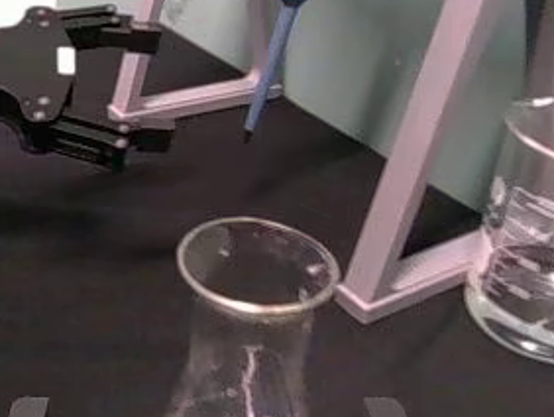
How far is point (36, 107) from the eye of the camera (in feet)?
1.210

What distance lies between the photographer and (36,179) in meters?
0.530

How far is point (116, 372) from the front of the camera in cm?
37.8

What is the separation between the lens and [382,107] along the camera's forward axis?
0.619 metres

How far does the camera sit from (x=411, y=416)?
38.5 centimetres

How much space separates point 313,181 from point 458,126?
108 millimetres

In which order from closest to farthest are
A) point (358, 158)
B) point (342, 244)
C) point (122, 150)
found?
point (122, 150) → point (342, 244) → point (358, 158)

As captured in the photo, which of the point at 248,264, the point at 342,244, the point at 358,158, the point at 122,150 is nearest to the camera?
the point at 248,264

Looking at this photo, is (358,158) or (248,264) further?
(358,158)

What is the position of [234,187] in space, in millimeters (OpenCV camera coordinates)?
(-31, -15, 554)

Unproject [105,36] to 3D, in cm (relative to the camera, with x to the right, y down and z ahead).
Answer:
(-9.6, -9.7, 42.4)

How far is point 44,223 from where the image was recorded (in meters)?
0.484

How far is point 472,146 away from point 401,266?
0.435 feet

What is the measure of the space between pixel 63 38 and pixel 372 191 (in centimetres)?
26.3

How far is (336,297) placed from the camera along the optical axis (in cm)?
45.1

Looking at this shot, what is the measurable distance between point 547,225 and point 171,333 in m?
0.195

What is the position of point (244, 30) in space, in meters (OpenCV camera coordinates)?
(-0.032, -0.172, 0.745)

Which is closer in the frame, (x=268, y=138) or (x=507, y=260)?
(x=507, y=260)

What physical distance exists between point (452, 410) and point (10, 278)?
0.805 feet

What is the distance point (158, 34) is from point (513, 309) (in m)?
0.241

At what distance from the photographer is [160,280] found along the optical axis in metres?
0.449

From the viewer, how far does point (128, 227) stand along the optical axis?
19.38 inches

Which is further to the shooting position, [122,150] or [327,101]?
[327,101]
